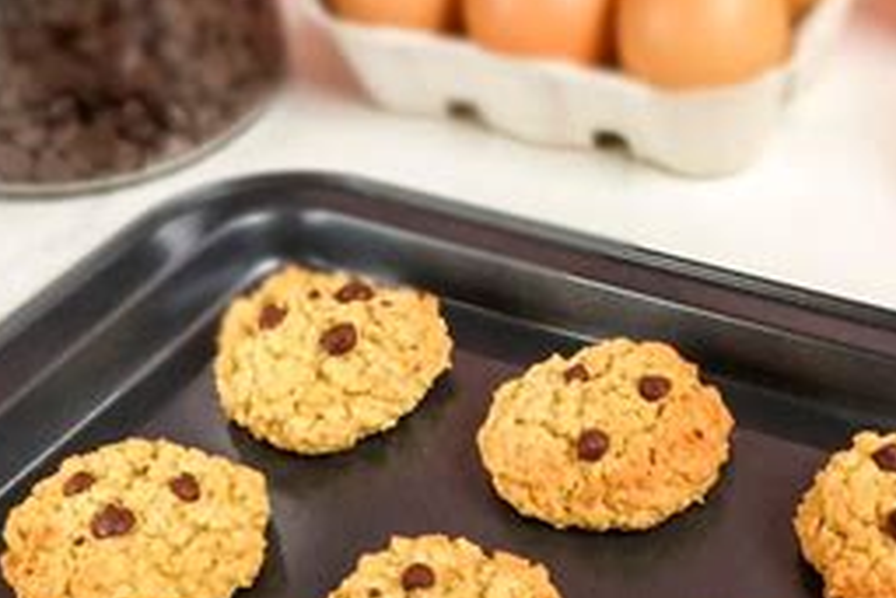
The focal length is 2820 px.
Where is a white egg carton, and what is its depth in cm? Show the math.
Pixel: (593, 92)
Edge pixels: (348, 64), (796, 92)
Apparent size = √((796 - 348)² + (92 - 64)²) = 449 px
Actual size ≈ 12.3 cm
Depth = focal length × actual size / apparent size = 2820 × 12.3 / 449 = 77.3 cm
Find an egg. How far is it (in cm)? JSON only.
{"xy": [701, 12], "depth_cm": 73.9}
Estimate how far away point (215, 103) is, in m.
0.78
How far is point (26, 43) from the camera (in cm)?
73.0
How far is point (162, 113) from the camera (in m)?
0.77
